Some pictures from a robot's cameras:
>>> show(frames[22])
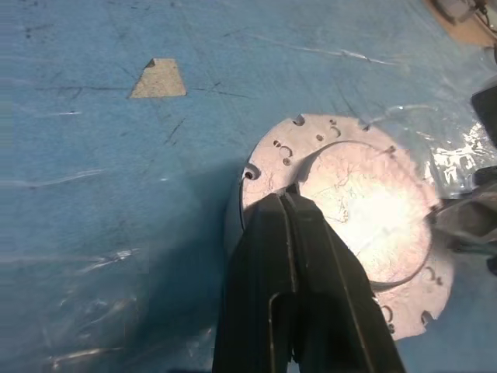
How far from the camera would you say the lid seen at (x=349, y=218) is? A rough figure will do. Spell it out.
one hundred thirteen millimetres
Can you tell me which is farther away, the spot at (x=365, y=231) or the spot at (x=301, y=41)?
the spot at (x=301, y=41)
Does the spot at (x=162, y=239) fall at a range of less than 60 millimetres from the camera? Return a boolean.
false
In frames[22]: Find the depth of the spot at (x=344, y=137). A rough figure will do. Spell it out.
one hundred thirty-three millimetres
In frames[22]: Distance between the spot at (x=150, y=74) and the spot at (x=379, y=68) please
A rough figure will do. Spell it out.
two hundred thirty-nine millimetres
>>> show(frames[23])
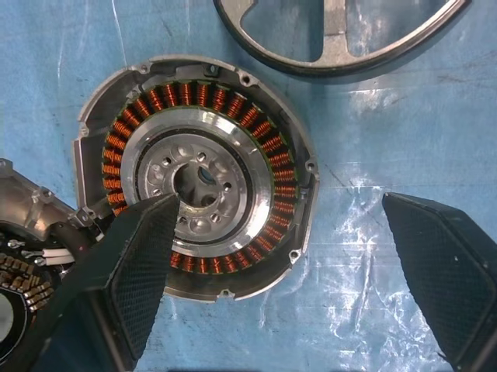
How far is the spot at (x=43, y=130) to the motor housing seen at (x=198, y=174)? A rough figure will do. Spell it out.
eighty-eight millimetres
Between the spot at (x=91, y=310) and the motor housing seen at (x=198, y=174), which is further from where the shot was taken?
the motor housing seen at (x=198, y=174)
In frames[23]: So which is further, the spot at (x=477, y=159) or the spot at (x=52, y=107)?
the spot at (x=52, y=107)
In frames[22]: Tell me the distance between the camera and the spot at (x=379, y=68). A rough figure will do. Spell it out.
two hundred ninety-nine millimetres
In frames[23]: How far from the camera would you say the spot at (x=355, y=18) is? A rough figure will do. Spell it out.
one hundred eleven millimetres
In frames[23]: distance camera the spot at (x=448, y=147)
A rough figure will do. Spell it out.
one hundred twenty millimetres
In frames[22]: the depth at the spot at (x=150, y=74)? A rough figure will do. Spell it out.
one hundred forty-nine millimetres
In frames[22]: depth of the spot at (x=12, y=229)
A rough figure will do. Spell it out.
ninety-three millimetres
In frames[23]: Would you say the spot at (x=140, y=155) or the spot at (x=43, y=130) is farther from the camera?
the spot at (x=43, y=130)
